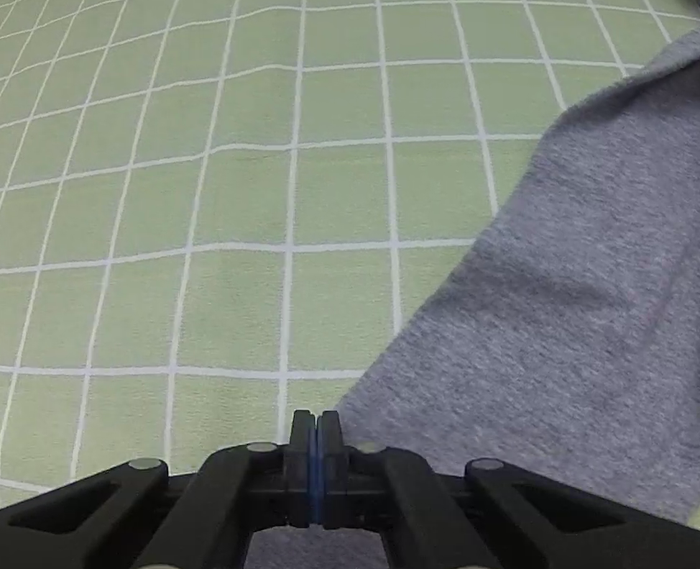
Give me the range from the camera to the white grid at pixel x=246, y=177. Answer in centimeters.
21.0 cm.

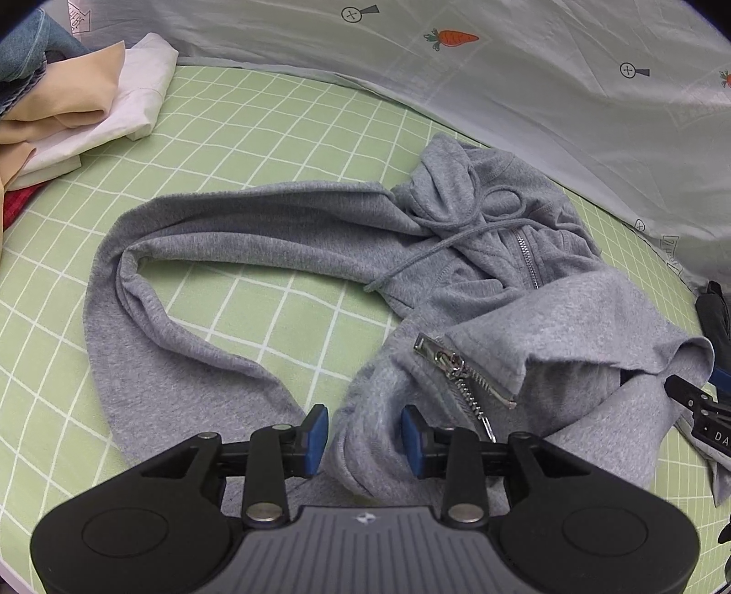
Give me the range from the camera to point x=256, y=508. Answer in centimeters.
6.0 cm.

